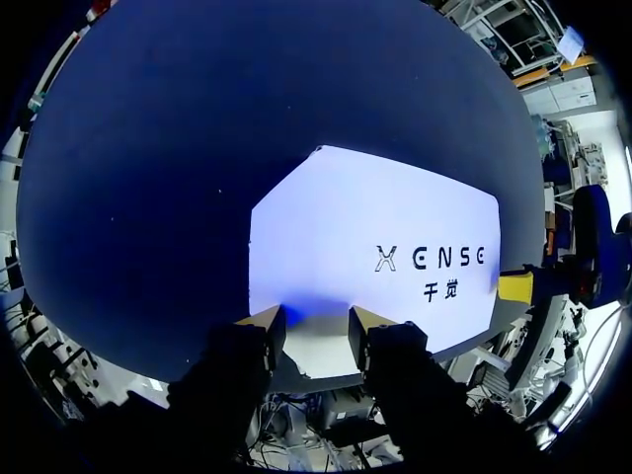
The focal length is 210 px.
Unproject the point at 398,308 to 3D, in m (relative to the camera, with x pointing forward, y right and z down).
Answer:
(0.127, 0.055, 0.052)

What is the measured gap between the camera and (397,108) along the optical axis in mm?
168

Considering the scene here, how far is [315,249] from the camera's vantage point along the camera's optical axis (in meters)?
0.116

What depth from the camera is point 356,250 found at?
0.396 ft

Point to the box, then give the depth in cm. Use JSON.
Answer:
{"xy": [375, 247], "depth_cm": 12.3}

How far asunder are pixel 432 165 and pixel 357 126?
8.6 cm

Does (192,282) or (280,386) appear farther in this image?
(280,386)

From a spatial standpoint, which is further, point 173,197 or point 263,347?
point 173,197

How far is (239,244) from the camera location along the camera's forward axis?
0.140 m

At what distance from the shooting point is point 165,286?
0.126 meters

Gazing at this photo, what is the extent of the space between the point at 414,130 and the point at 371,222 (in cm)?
12.4

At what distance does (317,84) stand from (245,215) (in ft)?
0.416

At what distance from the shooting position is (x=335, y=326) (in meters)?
0.118

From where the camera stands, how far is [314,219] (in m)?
0.116

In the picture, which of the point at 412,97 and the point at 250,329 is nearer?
the point at 250,329

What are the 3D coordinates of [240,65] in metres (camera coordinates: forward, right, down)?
(0.130, -0.067, -0.145)

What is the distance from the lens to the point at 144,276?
120 millimetres

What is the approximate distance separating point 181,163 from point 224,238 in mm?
67
